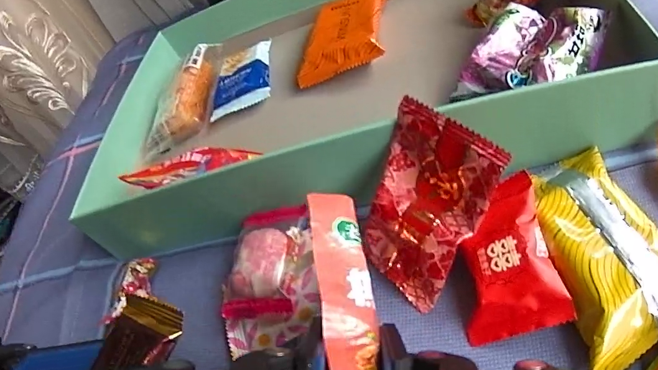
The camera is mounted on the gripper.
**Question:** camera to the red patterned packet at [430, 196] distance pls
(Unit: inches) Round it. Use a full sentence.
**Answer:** The depth of the red patterned packet at [430, 196] is 8in.

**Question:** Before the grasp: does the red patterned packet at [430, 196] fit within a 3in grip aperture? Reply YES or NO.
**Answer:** YES

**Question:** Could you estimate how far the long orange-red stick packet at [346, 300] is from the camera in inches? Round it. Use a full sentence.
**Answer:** Along the camera's viewing axis, the long orange-red stick packet at [346, 300] is 5in out.

